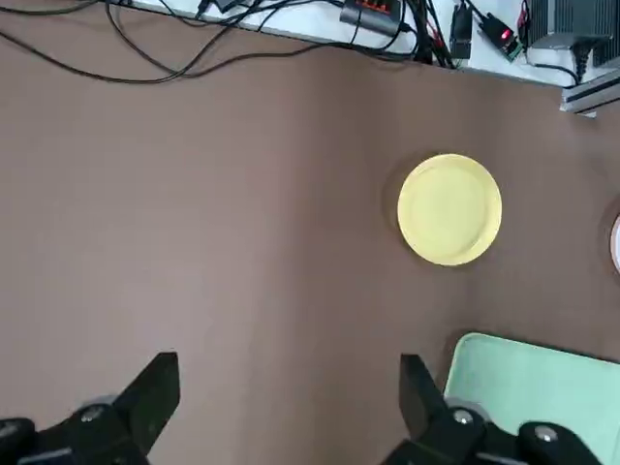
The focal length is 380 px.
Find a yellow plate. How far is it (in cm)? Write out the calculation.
Pixel: (450, 199)
Edge pixels: (449, 154), (449, 264)
Size in pixels = 264 − 154 = 110 px
Real size ≈ 18.5 cm
Distance from the camera = focal length × real size / size in pixels = 380 × 18.5 / 110 = 63.9 cm
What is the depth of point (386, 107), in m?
0.627
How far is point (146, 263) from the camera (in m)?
0.587
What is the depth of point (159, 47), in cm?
57.9
